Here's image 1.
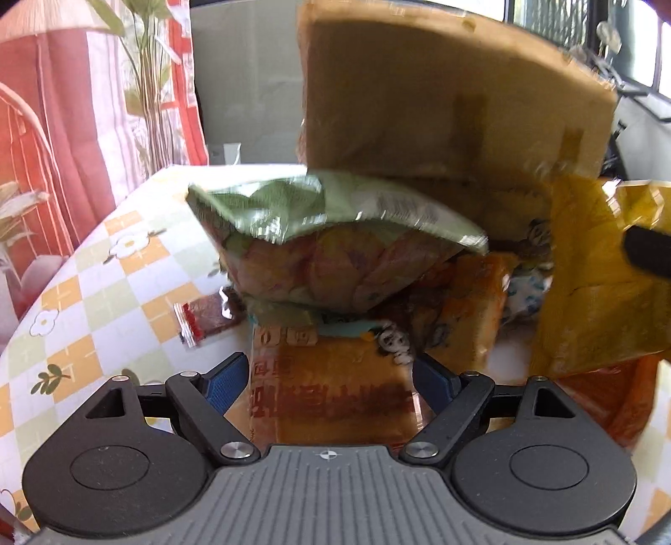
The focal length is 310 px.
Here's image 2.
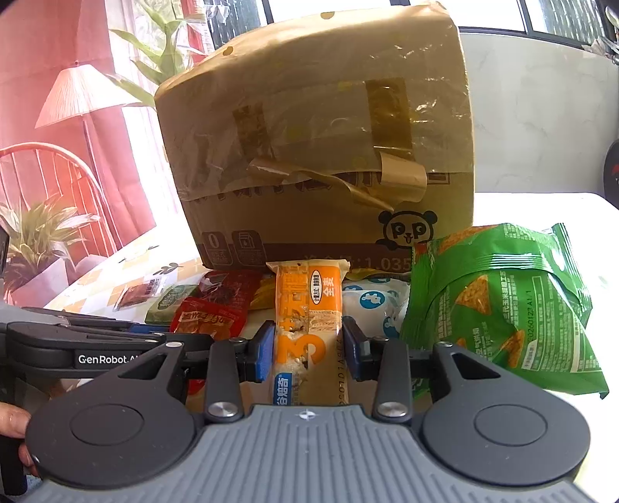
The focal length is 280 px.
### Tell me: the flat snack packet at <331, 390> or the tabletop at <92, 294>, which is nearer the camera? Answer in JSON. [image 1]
{"answer": "flat snack packet"}

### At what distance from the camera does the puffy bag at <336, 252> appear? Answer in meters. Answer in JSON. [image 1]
{"answer_m": 0.146}

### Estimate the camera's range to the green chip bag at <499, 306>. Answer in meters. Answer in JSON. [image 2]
{"answer_m": 0.108}

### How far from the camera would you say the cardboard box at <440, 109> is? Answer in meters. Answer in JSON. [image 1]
{"answer_m": 0.191}

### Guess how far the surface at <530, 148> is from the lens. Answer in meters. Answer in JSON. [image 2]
{"answer_m": 1.092}

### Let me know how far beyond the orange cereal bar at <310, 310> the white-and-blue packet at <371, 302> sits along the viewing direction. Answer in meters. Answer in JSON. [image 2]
{"answer_m": 0.044}

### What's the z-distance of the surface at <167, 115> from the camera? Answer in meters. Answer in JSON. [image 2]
{"answer_m": 0.242}

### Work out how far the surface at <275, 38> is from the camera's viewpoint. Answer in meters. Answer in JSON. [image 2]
{"answer_m": 0.172}

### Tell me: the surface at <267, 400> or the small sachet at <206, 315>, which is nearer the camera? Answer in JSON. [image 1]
{"answer": "surface at <267, 400>"}

